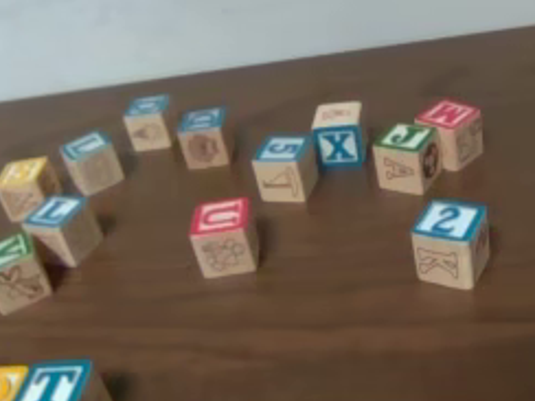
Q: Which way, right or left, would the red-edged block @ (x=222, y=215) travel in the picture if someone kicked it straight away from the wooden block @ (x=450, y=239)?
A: left
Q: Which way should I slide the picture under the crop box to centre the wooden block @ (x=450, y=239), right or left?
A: left
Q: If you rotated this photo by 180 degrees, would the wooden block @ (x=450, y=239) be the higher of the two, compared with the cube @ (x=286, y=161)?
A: yes
